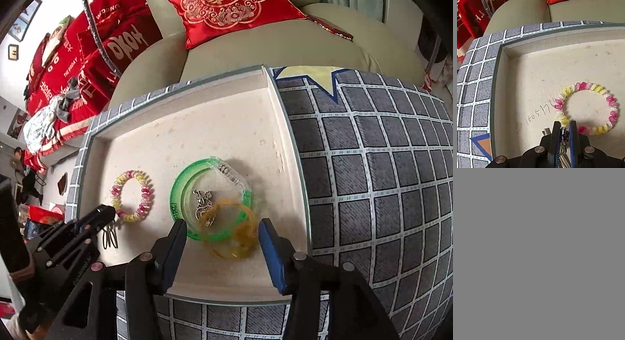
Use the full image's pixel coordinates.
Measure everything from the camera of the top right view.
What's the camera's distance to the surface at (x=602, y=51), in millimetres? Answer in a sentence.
The surface at (x=602, y=51) sits 171 millimetres from the camera.

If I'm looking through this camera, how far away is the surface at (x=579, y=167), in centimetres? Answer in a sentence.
The camera sees the surface at (x=579, y=167) at a depth of 6.1 centimetres.

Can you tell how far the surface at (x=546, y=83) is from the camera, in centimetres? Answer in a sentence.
The surface at (x=546, y=83) sits 16.7 centimetres from the camera.

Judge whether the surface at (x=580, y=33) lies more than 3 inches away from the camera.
yes

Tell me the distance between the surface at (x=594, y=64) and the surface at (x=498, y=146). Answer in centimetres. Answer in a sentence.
The Euclidean distance from the surface at (x=594, y=64) to the surface at (x=498, y=146) measures 15.9 centimetres.

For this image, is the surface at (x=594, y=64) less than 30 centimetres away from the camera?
yes

